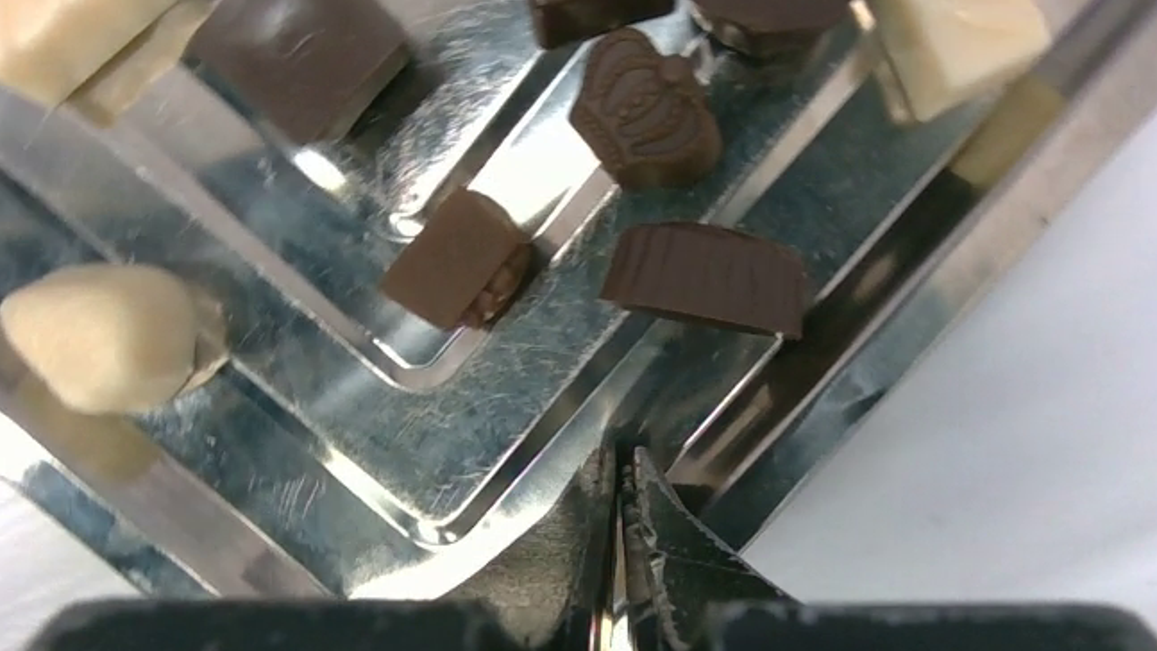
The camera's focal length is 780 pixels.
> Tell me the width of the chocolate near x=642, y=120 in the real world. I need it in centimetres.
2 centimetres
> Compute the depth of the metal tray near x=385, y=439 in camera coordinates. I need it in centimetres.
16 centimetres
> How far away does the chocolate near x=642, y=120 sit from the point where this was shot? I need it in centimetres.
13 centimetres
